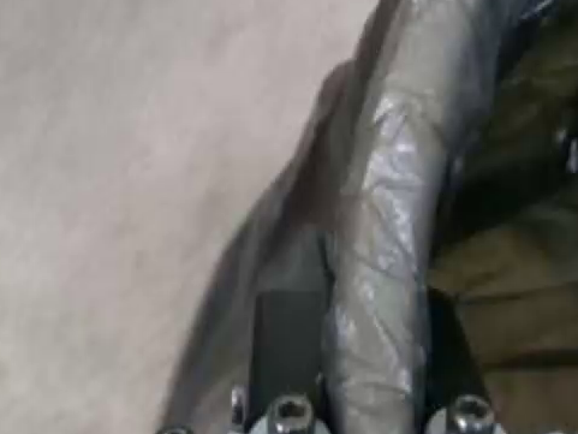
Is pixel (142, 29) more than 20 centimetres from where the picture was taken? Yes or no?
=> yes
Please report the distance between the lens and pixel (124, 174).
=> about 46.4 centimetres
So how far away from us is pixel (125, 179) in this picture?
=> about 46.2 centimetres
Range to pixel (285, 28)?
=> about 53.5 centimetres
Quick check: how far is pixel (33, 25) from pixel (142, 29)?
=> about 9.5 centimetres
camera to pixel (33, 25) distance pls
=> about 51.9 centimetres
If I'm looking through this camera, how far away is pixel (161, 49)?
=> about 51.6 centimetres
